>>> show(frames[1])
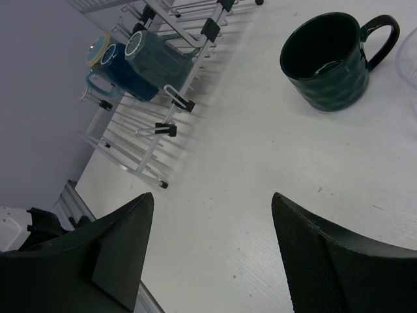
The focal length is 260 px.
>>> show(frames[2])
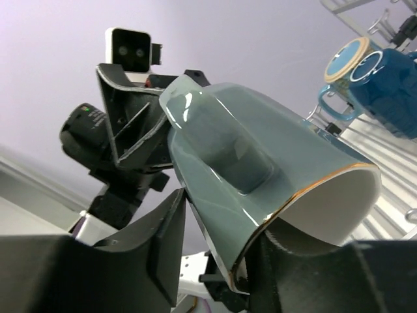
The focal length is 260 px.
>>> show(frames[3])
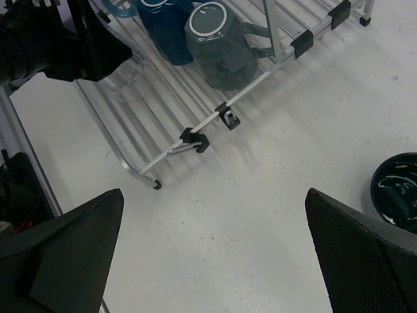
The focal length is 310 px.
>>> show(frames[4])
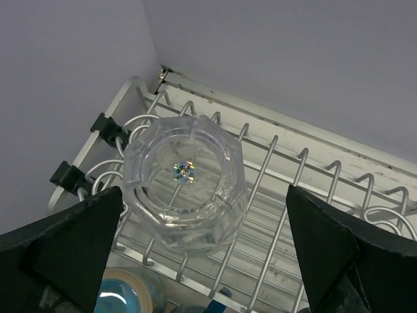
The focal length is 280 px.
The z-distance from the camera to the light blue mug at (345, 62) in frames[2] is 39.0 centimeters.
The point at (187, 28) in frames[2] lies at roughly 55.3 centimeters from the camera.
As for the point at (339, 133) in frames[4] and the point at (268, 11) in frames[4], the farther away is the point at (339, 133) in frames[4].
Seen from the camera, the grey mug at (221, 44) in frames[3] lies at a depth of 36.1 centimeters.
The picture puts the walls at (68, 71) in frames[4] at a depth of 34.7 centimeters.
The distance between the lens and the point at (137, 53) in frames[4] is 48.8 centimeters.
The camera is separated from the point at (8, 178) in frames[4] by 32.0 centimeters.
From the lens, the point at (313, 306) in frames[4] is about 10.7 centimeters away.
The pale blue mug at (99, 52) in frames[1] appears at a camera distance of 52.2 centimeters.
